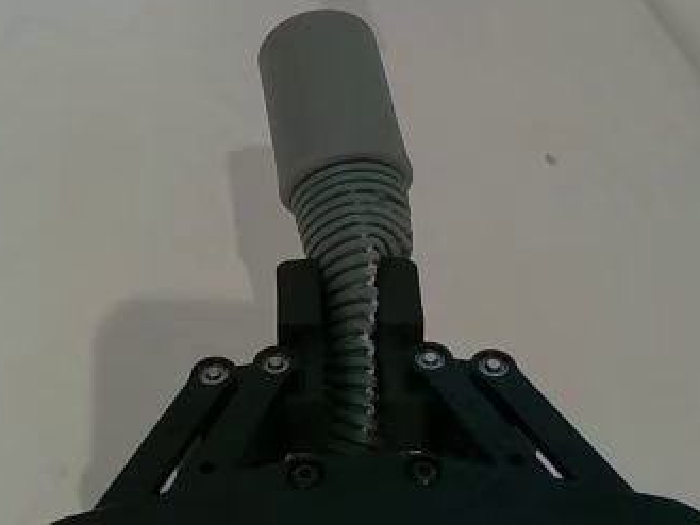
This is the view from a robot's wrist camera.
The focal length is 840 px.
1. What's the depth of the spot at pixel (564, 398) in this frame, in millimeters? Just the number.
318
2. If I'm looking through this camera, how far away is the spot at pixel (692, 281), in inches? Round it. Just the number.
16
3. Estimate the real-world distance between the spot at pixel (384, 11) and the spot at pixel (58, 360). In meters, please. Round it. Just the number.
0.24
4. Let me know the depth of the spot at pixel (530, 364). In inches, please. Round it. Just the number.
13
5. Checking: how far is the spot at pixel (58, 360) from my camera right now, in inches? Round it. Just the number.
9
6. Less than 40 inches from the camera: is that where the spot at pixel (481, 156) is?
yes
